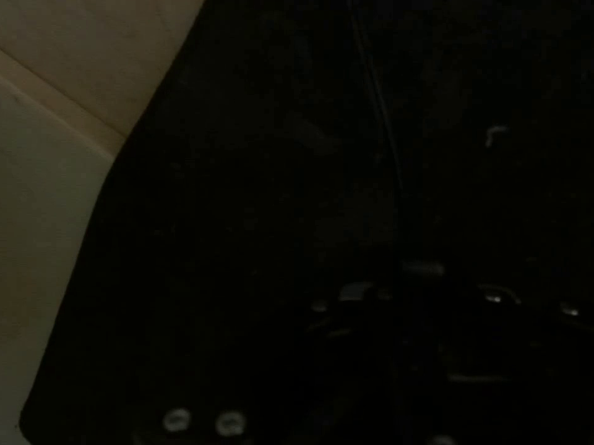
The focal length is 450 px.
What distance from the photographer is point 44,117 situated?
0.693 feet

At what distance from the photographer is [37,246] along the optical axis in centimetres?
24.8

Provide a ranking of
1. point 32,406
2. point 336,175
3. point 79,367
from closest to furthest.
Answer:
point 336,175, point 79,367, point 32,406

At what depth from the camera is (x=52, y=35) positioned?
0.656ft

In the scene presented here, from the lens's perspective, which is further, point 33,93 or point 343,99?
point 33,93

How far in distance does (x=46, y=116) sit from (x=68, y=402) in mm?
177

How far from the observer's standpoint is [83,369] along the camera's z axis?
0.889ft

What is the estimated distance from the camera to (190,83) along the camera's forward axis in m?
0.179

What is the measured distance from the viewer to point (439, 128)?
0.463 ft

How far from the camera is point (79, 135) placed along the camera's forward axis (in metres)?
0.209

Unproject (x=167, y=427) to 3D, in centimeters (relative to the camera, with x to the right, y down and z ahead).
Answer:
(-2.2, 3.6, 8.2)

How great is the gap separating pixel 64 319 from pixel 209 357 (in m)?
0.090

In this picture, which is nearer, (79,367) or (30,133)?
(30,133)

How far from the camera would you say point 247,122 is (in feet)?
0.572

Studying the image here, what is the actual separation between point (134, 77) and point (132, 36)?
0.051 ft

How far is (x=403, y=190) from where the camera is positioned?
0.504 feet

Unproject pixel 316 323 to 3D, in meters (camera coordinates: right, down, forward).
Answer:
(0.005, 0.027, 0.120)

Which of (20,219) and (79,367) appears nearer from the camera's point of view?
(20,219)

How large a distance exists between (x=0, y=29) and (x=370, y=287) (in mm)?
198

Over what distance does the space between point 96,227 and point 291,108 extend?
12.1cm

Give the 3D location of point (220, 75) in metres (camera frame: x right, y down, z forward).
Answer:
(-0.028, -0.055, 0.172)

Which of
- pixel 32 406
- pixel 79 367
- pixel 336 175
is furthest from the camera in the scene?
pixel 32 406

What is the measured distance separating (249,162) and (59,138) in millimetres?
94
